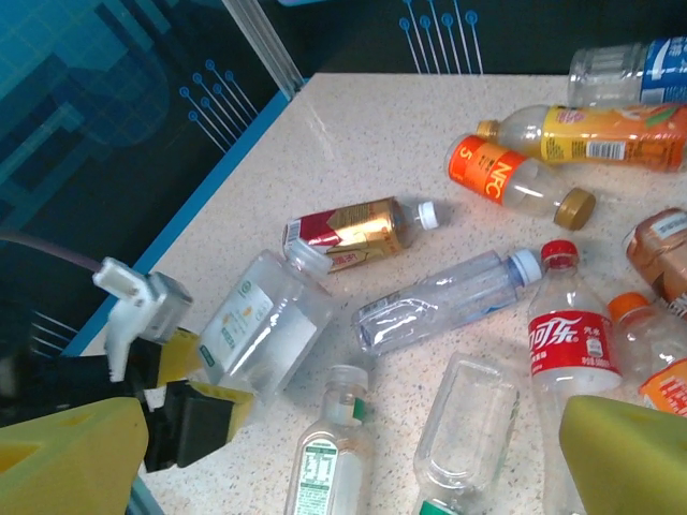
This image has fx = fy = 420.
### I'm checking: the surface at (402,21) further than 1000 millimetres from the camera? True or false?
False.

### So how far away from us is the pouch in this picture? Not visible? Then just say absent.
absent

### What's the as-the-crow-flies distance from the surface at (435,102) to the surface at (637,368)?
roughly 463 millimetres

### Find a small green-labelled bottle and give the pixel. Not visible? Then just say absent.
(333,460)

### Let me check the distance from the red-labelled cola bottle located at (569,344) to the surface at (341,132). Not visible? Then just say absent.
About 506 millimetres.

